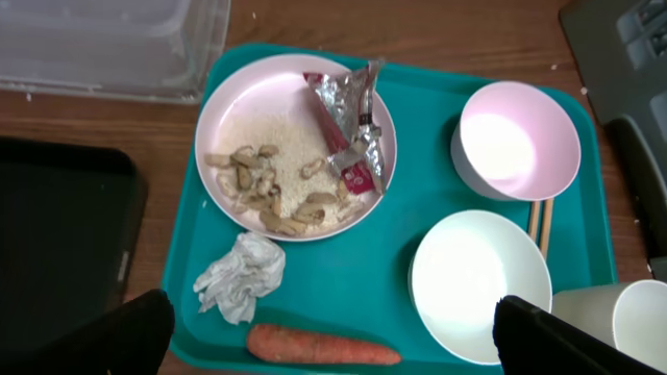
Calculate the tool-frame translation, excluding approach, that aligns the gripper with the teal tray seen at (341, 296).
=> To center the teal tray seen at (341, 296) on the tool axis, the gripper moves 0.6 cm right and 14.6 cm down.
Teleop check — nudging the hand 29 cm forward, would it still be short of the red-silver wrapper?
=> No
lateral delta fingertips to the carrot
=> I need to move sideways to line up with the carrot, and the move is 4.2 cm left.
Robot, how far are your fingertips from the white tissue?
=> The white tissue is located 19.7 cm from the end effector's fingertips.
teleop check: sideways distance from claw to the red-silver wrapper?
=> The side-to-side move that centers the gripper on the red-silver wrapper is 1.4 cm right.
